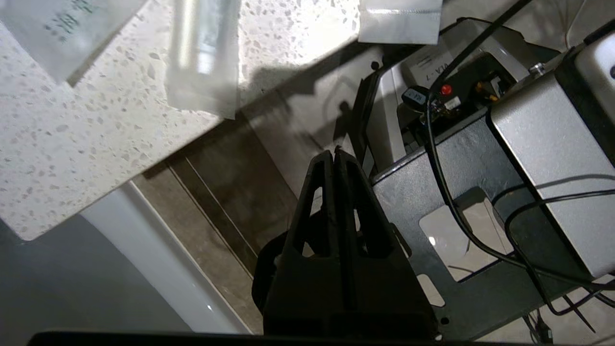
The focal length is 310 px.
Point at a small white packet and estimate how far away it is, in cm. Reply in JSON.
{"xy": [203, 53], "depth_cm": 17.5}
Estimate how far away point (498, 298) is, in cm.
24.6
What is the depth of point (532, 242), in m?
0.235
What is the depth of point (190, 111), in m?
0.185
